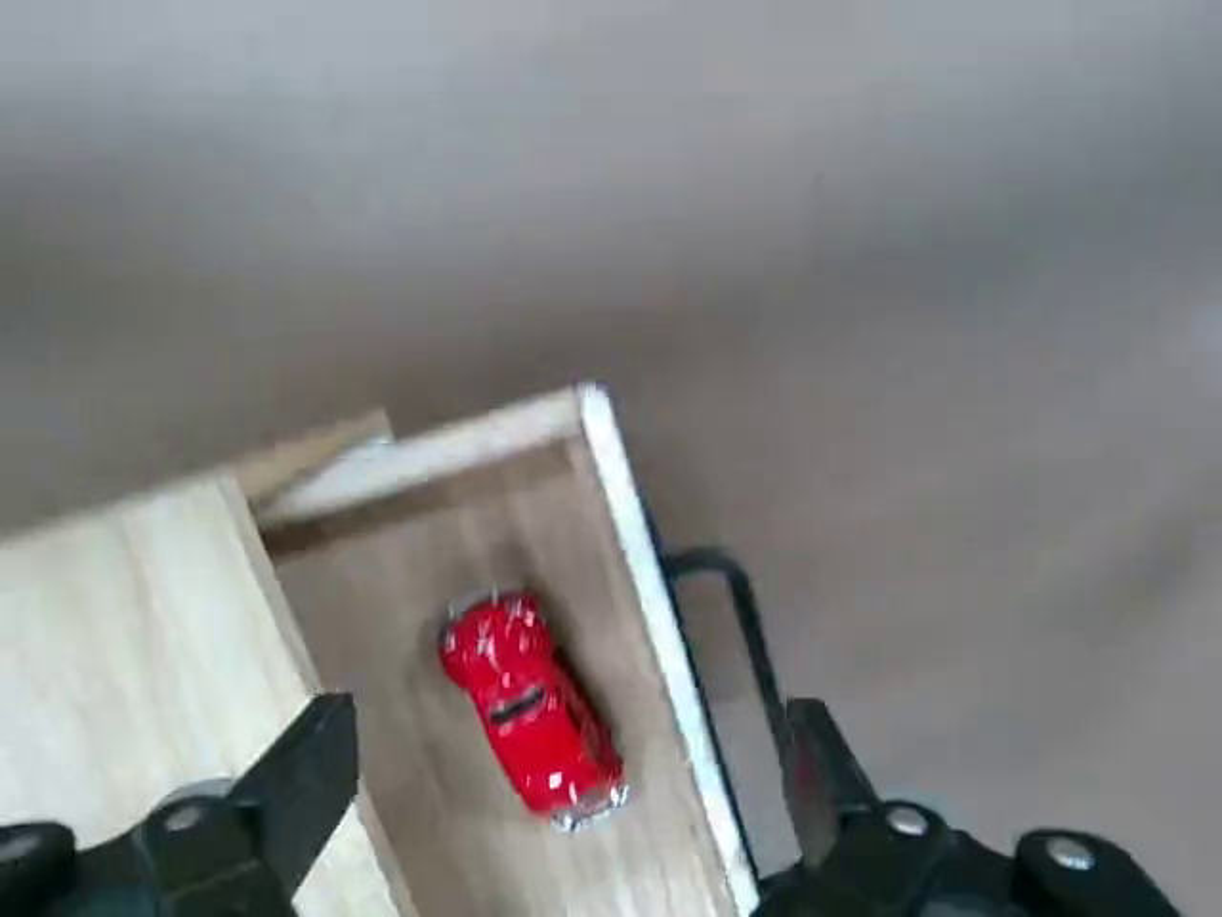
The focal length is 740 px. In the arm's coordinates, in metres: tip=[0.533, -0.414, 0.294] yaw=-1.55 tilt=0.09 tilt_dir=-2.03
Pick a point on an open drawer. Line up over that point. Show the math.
Open drawer: pixel (631, 572)
Where the gripper would land: (569, 472)
Gap right in the image ≈ 0.024 m
Gap up in the image ≈ -0.013 m
Image right, in the arm's axes = (cos(yaw), sin(yaw)) = (cos(-1.55), sin(-1.55)) = (0.021, -1.000)
Image up, in the arm's axes = (-sin(yaw), cos(yaw)) = (1.000, 0.021)
Move = gap right × image right + gap up × image up = 0.024 × (0.021, -1.000) + (-0.013) × (1.000, 0.021) = (-0.012, -0.024) m
New position = tip + move = (0.533, -0.414) + (-0.012, -0.024) = (0.521, -0.438) m
Distance to move = √((-0.012)² + (-0.024)²) = 0.027 m
Lined up before the move (within 0.02 m)? 0.027 ≥ 0.02, so no
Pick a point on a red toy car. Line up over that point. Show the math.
Red toy car: pixel (529, 707)
Where the gripper would land: (569, 472)
Gap right in the image ≈ -0.019 m
Gap up in the image ≈ -0.079 m
Image right, in the arm's axes = (cos(yaw), sin(yaw)) = (cos(-1.55), sin(-1.55)) = (0.021, -1.000)
Image up, in the arm's axes = (-sin(yaw), cos(yaw)) = (1.000, 0.021)
Move = gap right × image right + gap up × image up = -0.019 × (0.021, -1.000) + (-0.079) × (1.000, 0.021) = (-0.079, 0.017) m
New position = tip + move = (0.533, -0.414) + (-0.079, 0.017) = (0.454, -0.397) m
Distance to move = √((-0.079)² + 0.017²) = 0.081 m
Lined up before the move (within 0.02 m)? 0.081 ≥ 0.02, so no
